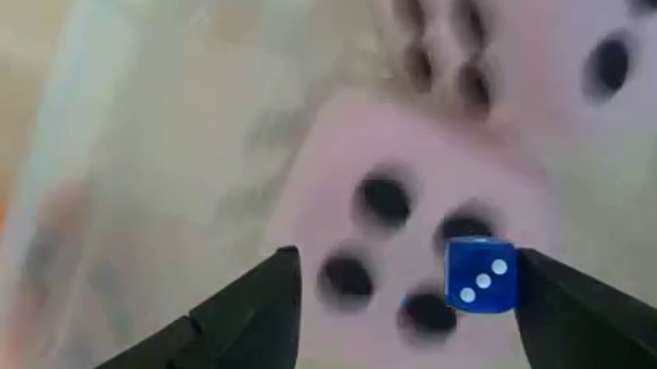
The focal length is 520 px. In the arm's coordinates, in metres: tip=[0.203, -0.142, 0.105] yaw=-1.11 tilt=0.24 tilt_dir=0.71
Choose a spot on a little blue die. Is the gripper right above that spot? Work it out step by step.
Little blue die: at (481, 279)
Spot straight below the gripper: (406, 194)
Offset right in the picture ≈ 0.013 m
Offset up in the picture ≈ -0.001 m
Picture right, in the arm's axes = (cos(yaw), sin(yaw)) = (cos(-1.11), sin(-1.11)) = (0.445, -0.896)
Picture up, in the arm's axes = (-sin(yaw), cos(yaw)) = (0.896, 0.445)
Move = offset right × picture right + offset up × picture up = 0.013 × (0.445, -0.896) + (-0.001) × (0.896, 0.445) = (0.005, -0.012) m
Target = tip + move = (0.203, -0.142) + (0.005, -0.012) = (0.208, -0.154) m
Length of the move = √(0.005² + (-0.012)²) = 0.013 m
Lined up (within 0.02 m)? 0.013 < 0.02, so yes
